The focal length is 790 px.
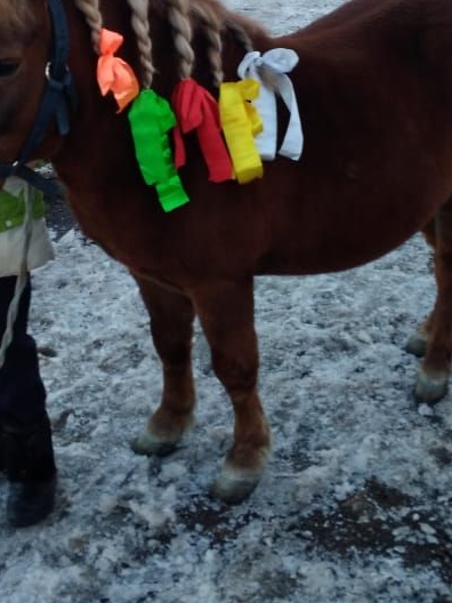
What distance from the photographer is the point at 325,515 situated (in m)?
2.45

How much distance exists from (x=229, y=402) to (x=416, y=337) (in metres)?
0.77

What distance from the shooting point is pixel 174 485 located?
257cm

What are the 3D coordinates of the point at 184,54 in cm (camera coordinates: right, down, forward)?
(-10, -60, 188)

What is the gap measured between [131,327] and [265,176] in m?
1.33

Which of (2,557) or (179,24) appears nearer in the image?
(179,24)

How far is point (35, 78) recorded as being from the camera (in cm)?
164

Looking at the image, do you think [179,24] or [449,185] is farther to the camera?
[449,185]

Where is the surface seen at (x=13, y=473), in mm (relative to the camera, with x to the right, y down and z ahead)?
(-622, 493, 2422)

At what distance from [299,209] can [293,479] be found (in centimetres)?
88

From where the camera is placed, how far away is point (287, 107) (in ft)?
6.91

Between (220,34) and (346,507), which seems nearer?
(220,34)

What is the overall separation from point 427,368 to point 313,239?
0.84m

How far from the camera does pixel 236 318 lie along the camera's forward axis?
224 centimetres

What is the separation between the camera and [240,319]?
2.25 m

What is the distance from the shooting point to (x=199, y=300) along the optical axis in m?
2.19

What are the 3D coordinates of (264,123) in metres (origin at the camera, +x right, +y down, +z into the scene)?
(0.10, -0.46, 2.03)

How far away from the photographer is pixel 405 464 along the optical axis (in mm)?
2616

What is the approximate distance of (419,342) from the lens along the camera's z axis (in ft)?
10.2

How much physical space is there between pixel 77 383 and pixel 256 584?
1069mm

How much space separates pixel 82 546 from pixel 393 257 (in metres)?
2.02
